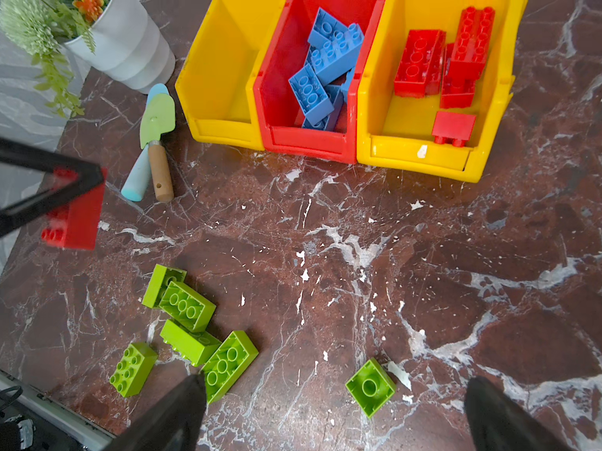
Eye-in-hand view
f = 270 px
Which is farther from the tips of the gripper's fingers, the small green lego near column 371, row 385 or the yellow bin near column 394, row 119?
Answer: yellow bin
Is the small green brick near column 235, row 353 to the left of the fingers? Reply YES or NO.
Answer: YES.
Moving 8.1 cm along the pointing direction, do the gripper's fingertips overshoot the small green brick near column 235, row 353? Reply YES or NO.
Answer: NO.
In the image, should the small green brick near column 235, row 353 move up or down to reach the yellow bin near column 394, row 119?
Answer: up
